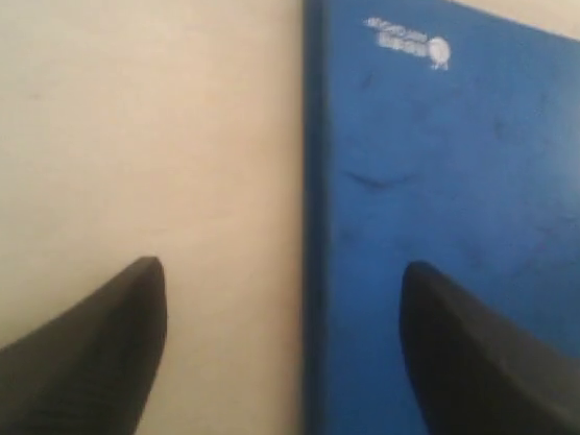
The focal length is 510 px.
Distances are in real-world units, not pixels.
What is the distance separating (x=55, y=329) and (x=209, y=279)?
0.209 ft

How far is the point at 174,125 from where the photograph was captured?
0.15 m

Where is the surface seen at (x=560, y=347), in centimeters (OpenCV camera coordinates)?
(9.7, 4.7, 18.8)

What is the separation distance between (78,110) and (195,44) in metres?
0.04

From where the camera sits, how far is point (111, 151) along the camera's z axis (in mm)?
139

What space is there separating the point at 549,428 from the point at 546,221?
15.1cm

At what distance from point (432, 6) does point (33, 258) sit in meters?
0.16

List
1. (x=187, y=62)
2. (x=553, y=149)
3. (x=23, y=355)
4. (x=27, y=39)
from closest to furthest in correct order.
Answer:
1. (x=23, y=355)
2. (x=27, y=39)
3. (x=187, y=62)
4. (x=553, y=149)

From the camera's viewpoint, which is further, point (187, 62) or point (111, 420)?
point (187, 62)

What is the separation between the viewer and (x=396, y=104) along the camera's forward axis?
0.576ft

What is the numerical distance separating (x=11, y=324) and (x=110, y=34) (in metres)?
0.08

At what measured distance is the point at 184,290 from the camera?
0.14m

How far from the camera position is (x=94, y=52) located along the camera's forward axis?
142 millimetres

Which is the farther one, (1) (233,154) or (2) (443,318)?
(1) (233,154)

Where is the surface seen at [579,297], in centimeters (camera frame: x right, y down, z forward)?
(11.0, 3.0, 19.8)

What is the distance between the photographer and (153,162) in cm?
14.5

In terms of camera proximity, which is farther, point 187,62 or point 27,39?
point 187,62

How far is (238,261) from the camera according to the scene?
0.15 m

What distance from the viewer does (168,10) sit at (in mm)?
155

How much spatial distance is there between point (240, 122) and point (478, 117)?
9.3cm

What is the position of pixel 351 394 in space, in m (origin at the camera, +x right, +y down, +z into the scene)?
(0.017, 0.049, 0.148)

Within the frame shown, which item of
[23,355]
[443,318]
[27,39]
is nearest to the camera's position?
[23,355]

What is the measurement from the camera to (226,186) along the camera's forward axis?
0.15m
